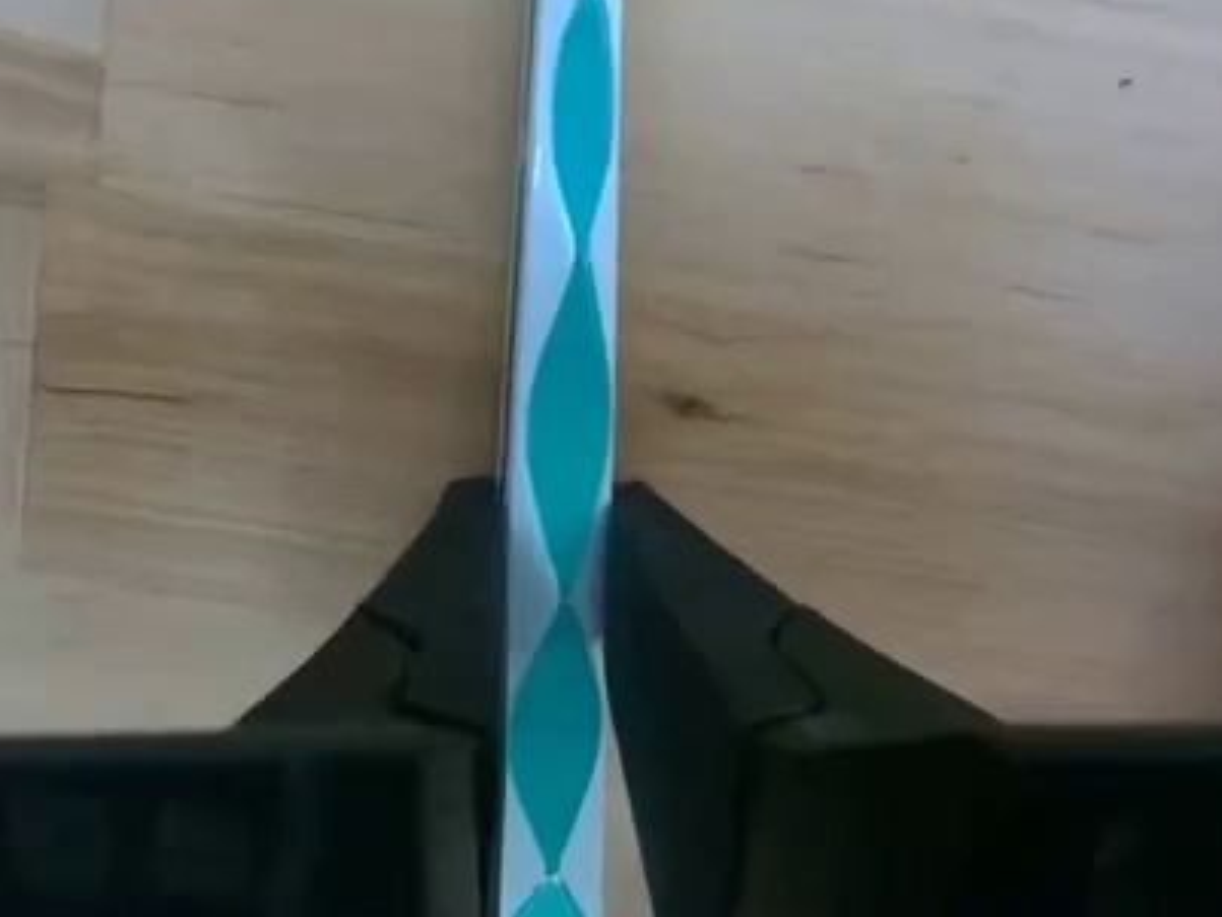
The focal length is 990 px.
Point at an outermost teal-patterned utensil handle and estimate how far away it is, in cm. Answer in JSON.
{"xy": [568, 202], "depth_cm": 9.9}
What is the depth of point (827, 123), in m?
0.106
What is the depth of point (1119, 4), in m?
0.103
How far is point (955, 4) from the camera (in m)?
0.103
